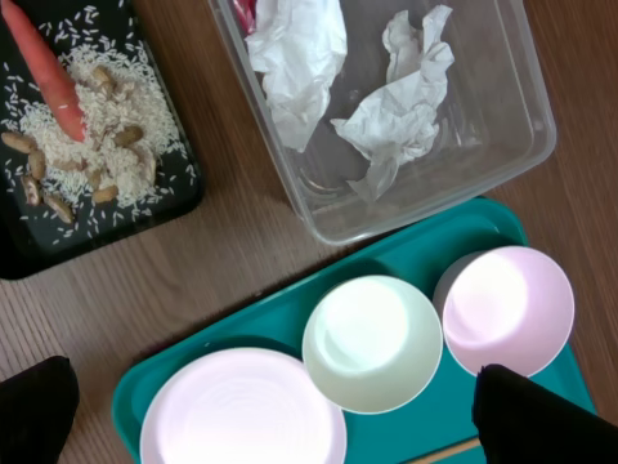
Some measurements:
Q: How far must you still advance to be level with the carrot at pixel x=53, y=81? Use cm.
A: 26.9 cm
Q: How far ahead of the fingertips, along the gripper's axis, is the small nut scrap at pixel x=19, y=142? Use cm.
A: 26.9 cm
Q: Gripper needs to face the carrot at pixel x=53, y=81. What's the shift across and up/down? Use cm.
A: left by 17.4 cm, up by 3.6 cm
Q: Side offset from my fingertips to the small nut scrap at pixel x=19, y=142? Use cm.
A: left by 21.3 cm
